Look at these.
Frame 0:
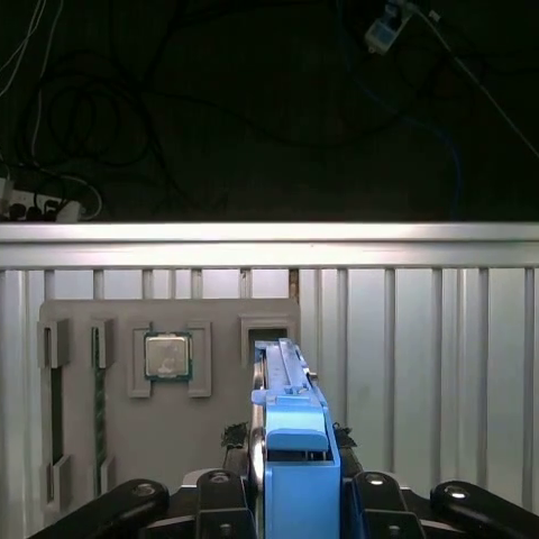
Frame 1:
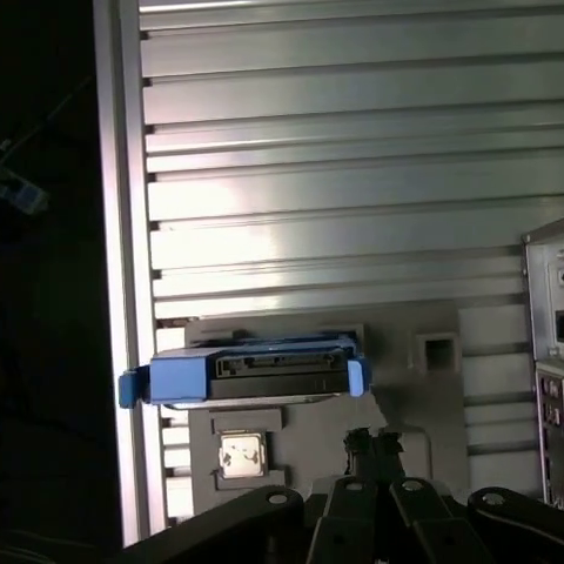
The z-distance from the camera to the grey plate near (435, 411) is 0.365m.
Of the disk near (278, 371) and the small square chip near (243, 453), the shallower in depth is the disk.
